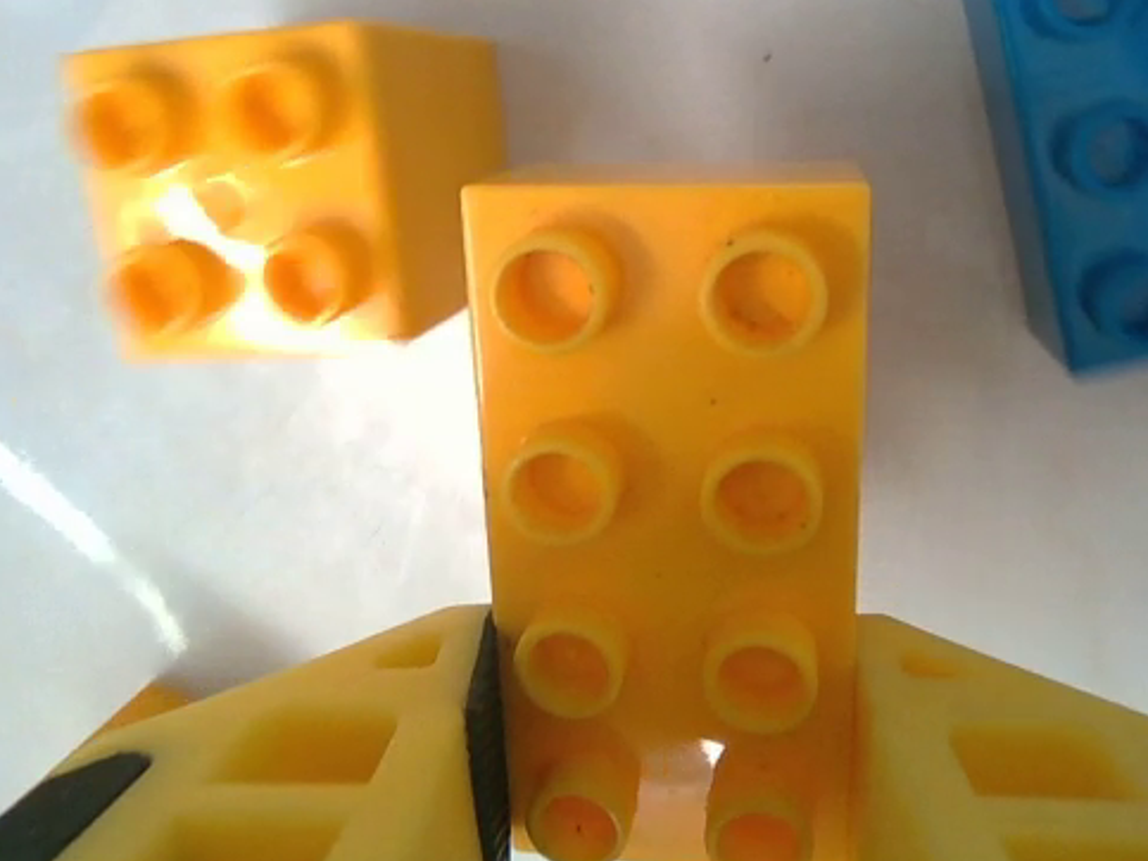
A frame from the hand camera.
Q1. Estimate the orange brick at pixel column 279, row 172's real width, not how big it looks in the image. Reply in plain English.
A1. About 3.1 cm.

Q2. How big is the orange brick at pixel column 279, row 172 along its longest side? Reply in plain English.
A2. close to 4.4 cm

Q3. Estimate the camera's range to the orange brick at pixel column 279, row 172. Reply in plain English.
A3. Close to 9.0 cm.

